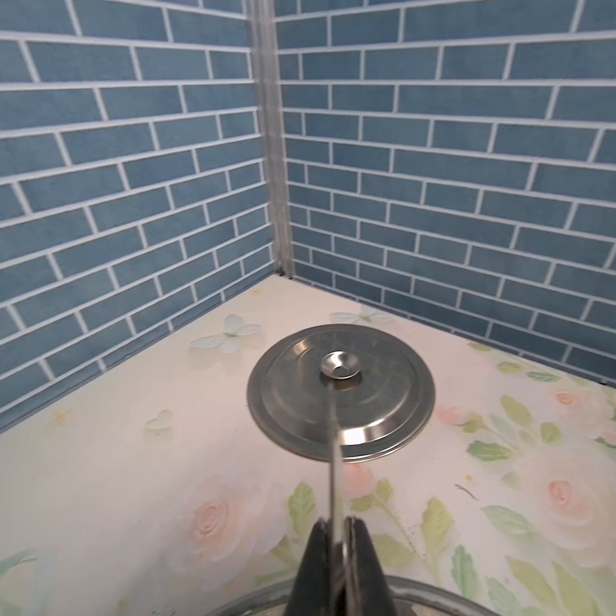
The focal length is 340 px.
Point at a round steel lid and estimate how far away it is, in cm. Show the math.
Location: (386, 396)
Endpoints: (247, 389), (434, 395)
Span in the image = √((434 − 247)² + (395 − 389)²) = 187 px
True span ≈ 25.3 cm
Distance from the camera = focal length × true span ÷ span in the image = 340 × 25.3 ÷ 187 = 46.0 cm
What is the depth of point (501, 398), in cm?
46.7
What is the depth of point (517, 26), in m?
0.405
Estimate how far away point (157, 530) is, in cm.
33.6
